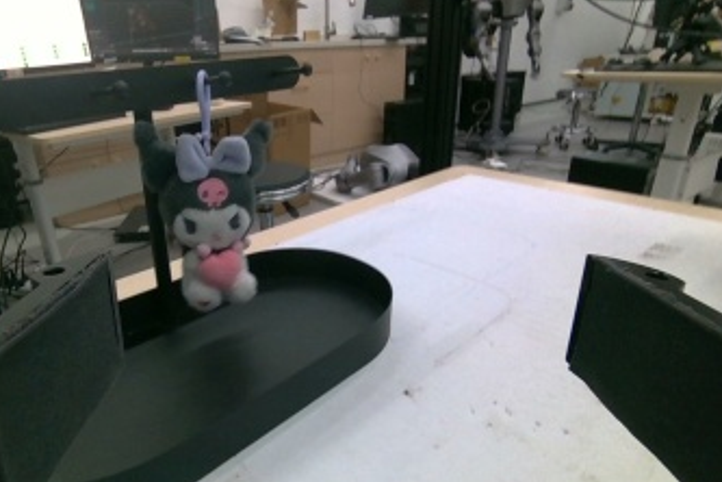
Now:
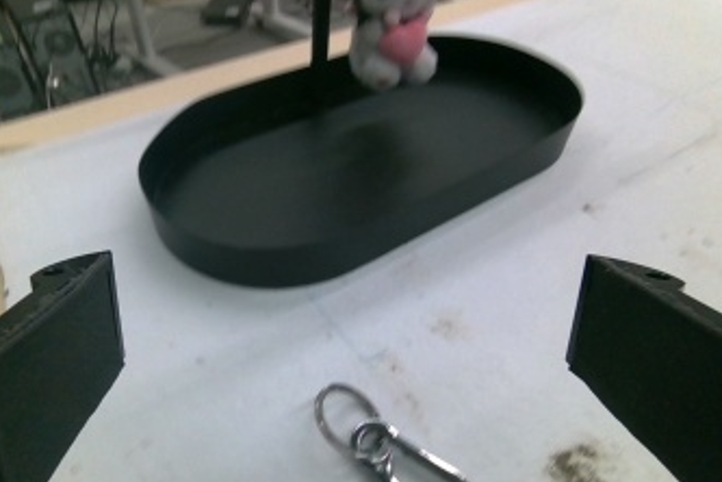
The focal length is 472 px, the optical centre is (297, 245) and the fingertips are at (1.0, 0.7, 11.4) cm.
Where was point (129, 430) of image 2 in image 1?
out of view
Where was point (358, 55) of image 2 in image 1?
[186, 279]
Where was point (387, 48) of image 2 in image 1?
[204, 275]
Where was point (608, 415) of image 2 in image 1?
out of view
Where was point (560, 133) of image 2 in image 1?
[377, 324]
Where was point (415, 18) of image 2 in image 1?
[227, 248]
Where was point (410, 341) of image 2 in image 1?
out of view
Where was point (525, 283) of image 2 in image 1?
[348, 480]
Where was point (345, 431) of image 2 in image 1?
out of view
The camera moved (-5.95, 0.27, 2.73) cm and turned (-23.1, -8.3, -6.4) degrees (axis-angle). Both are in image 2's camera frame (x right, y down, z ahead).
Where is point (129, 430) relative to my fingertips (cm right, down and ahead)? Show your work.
Same point in image 1: out of view, so can't triangulate
Depth ≈ 18.9 cm
Right of the camera = (x - centre x) * depth / focal length = (129 - 297) * 18.9 / 472 = -6.7 cm
Down from the camera = (y - centre y) * depth / focal length = (430 - 245) * 18.9 / 472 = 7.4 cm
From the fingertips = (right, down, depth) - fingertips = (-6.7, 7.4, 18.9) - (1.0, 0.7, 11.4) = (-7.7, 6.7, 7.5) cm
Between the fingers? no
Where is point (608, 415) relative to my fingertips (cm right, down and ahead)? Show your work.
Same point in image 1: out of view, so can't triangulate
Depth ≈ 18.8 cm
Right of the camera ≈ 12.5 cm
Down from the camera ≈ 6.9 cm
From the fingertips = (right, down, depth) - fingertips = (12.5, 6.9, 18.8) - (1.0, 0.7, 11.4) = (11.5, 6.2, 7.4) cm
Between the fingers? no
